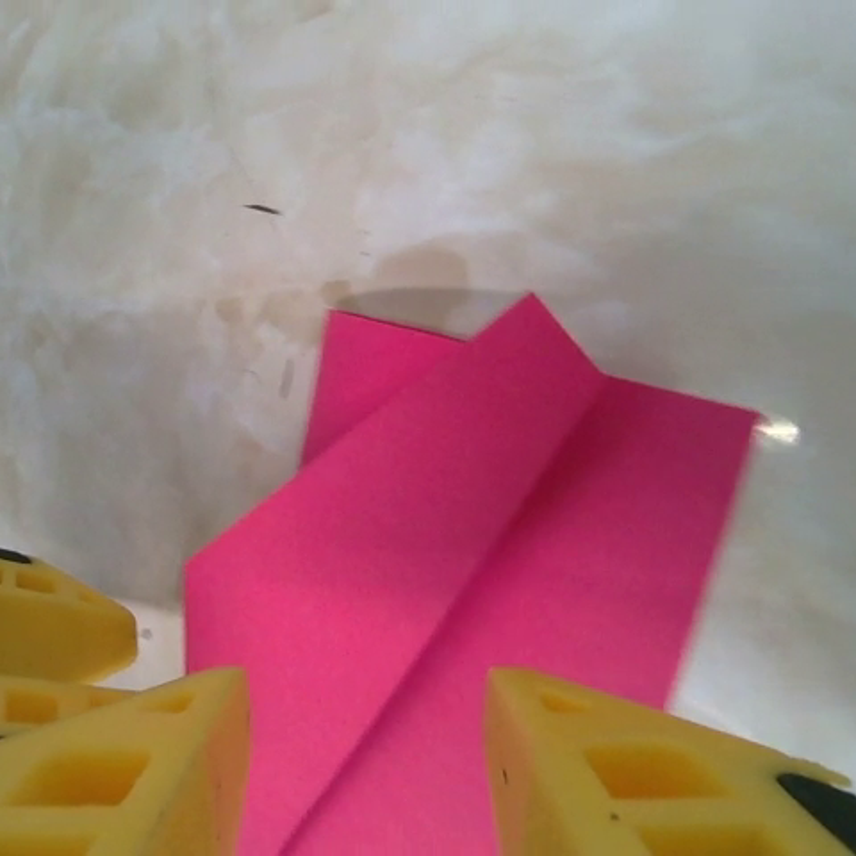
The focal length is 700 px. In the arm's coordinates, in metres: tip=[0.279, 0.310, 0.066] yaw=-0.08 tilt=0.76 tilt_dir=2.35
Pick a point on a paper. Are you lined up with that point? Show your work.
Paper: pixel (405, 569)
Where the gripper would land, going straight down: (530, 617)
Offset right in the image ≈ -0.020 m
Offset up in the image ≈ 0.009 m
Image right, in the arm's axes = (cos(yaw), sin(yaw)) = (cos(-0.08), sin(-0.08)) = (0.997, -0.080)
Image up, in the arm's axes = (-sin(yaw), cos(yaw)) = (0.080, 0.997)
Move = offset right · image right + offset up · image up = -0.020 · (0.997, -0.080) + 0.009 · (0.080, 0.997) = (-0.019, 0.011) m
New position = tip + move = (0.279, 0.310) + (-0.019, 0.011) = (0.260, 0.321) m
Distance to move = √((-0.019)² + 0.011²) = 0.022 m
Lined up (within 0.02 m)? 0.022 ≥ 0.02, so no
